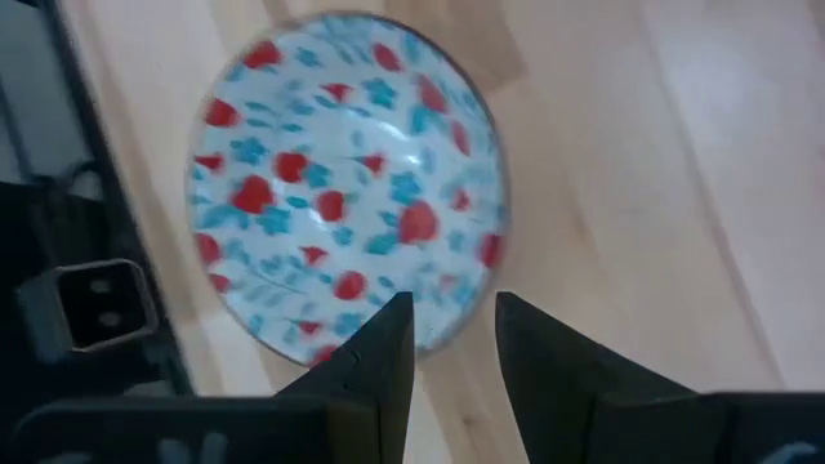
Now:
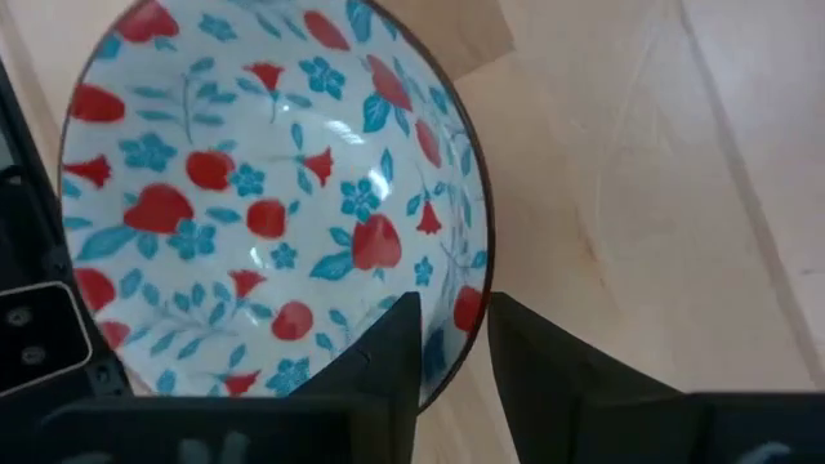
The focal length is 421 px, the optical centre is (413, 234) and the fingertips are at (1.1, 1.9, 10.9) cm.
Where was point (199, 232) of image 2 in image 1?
[279, 215]
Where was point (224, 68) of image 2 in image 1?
[308, 88]
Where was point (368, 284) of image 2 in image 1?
[410, 255]
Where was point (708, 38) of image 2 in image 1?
[674, 73]
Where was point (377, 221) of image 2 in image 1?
[418, 204]
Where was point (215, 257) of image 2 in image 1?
[291, 234]
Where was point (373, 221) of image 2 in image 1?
[415, 204]
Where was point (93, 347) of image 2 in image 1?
[157, 316]
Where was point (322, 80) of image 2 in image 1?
[380, 95]
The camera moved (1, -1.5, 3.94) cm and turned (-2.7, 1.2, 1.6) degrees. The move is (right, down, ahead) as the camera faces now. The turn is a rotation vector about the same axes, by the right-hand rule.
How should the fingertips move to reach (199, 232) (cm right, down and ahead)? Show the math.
Same point in image 1: (279, 215)
Lens distortion: small
Corrected for the turn = (279, 215) rotated by (2.7, -1.2, -1.6) degrees = (268, 199)
Disparity in x = 268 - 199 = 69 px
Pixels from centre = 268 - 413 = -145 px
Depth = (focal length · move right - pixels from centre · move ahead) / disparity = (421 · 1 - (-145) · 3.94) / 69 = (421 - (-571.3)) / 69 = 992.3 / 69 = 14.4 cm
Right of the camera = (x - centre x) · depth / focal length = (199 - 413) · 14.4 / 421 = -7.3 cm
Down from the camera = (y - centre y) · depth / focal length = (232 - 234) · 14.4 / 421 = -0.1 cm
From the fingertips = (right, down, depth) - fingertips = (-7.3, -0.1, 14.4) - (1.1, 1.9, 10.9) = (-8.4, -2.0, 3.5) cm
Between the fingers? no
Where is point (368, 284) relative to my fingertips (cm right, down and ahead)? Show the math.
Same point in image 1: (410, 255)
Lens distortion: small
Corrected for the turn = (410, 255) rotated by (2.7, -1.2, -1.6) degrees = (401, 235)
Disparity in y = 235 - 284 = -49 px
Pixels from centre = 235 - 234 = 1 px
Depth = (focal length · move down - pixels from centre · move ahead) / disparity = (421 · (-1.5) - 1 · 3.94) / (-49) = (-631.5 - 3.94) / (-49) = -635.44 / (-49) = 13.0 cm
Right of the camera = (x - centre x) · depth / focal length = (368 - 413) · 13.0 / 421 = -1.4 cm
Down from the camera = (y - centre y) · depth / focal length = (284 - 234) · 13.0 / 421 = 1.5 cm
From the fingertips = (right, down, depth) - fingertips = (-1.4, 1.5, 13.0) - (1.1, 1.9, 10.9) = (-2.5, -0.4, 2.1) cm
Between the fingers? no
